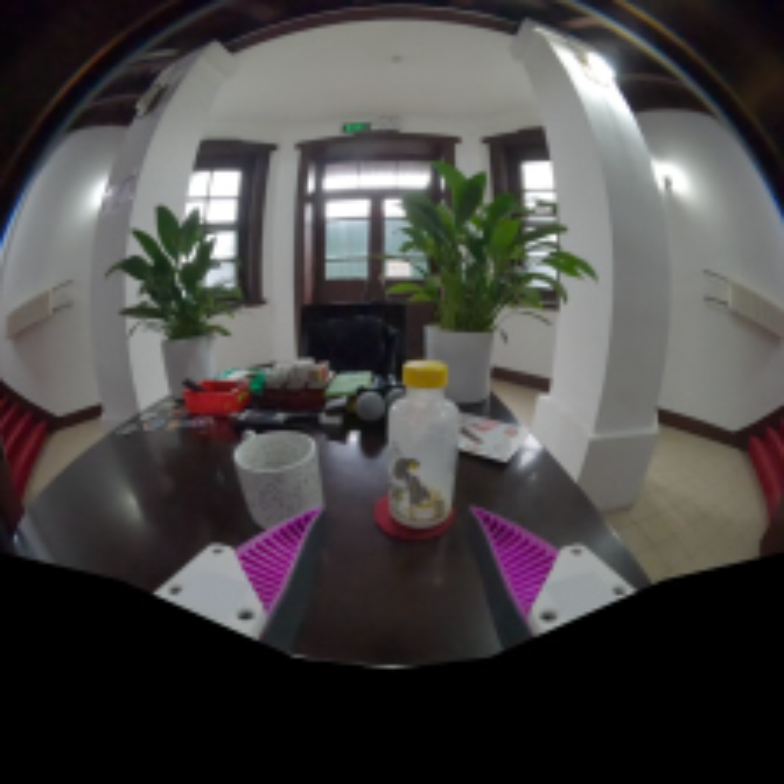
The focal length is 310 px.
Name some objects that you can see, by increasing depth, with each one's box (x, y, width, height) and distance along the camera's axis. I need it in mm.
1. clear bottle: [388, 360, 70, 168]; 261 mm
2. white speckled mug: [234, 430, 88, 98]; 265 mm
3. red coaster: [374, 497, 81, 42]; 324 mm
4. white paper booklet: [458, 413, 70, 49]; 498 mm
5. red plastic basket: [182, 382, 70, 34]; 563 mm
6. green potted plant: [105, 206, 137, 190]; 589 mm
7. green potted plant: [388, 161, 207, 241]; 611 mm
8. black chair: [301, 304, 105, 74]; 1085 mm

